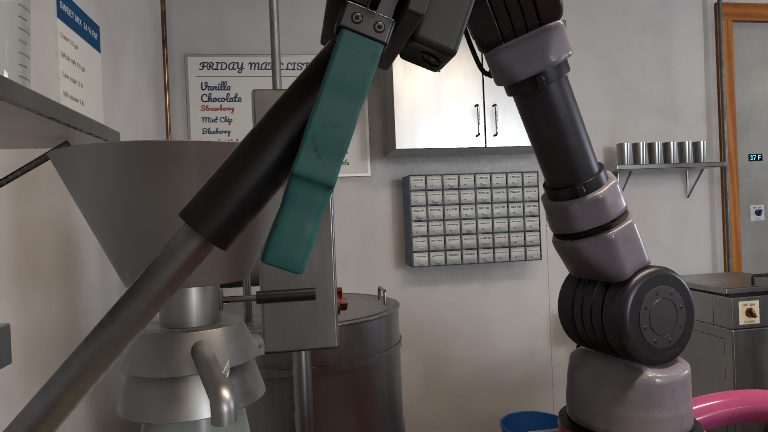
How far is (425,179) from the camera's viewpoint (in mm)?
2478

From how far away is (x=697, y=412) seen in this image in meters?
0.808

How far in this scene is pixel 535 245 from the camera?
2.563 m

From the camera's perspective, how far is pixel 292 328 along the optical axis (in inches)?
44.32

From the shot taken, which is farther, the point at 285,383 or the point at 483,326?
the point at 483,326

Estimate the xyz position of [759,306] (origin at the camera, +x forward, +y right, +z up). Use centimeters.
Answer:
(222.0, 153.9, -37.1)

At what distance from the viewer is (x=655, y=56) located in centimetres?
284.1

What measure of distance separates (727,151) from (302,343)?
8.627ft

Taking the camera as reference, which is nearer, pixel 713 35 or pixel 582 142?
pixel 582 142

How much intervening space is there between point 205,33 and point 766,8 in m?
2.933

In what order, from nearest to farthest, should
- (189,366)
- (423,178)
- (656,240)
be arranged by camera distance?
(189,366)
(423,178)
(656,240)

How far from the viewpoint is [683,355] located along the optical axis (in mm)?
2487

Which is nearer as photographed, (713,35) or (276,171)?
(276,171)

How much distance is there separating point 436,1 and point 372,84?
7.963ft

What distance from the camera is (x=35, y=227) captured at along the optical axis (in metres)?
1.160

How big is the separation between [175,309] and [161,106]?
1.954 m

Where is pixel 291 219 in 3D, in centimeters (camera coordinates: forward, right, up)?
(21.4, -3.7, -0.1)

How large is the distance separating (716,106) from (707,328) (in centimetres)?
127.1

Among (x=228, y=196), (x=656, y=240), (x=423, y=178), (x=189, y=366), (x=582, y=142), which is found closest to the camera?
(x=228, y=196)

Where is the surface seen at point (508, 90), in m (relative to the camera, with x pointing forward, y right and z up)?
(0.647, 0.149, 0.150)

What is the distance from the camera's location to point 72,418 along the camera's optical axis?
130.4 cm

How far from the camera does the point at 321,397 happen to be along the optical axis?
148.7 cm

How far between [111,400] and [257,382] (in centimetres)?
117.9
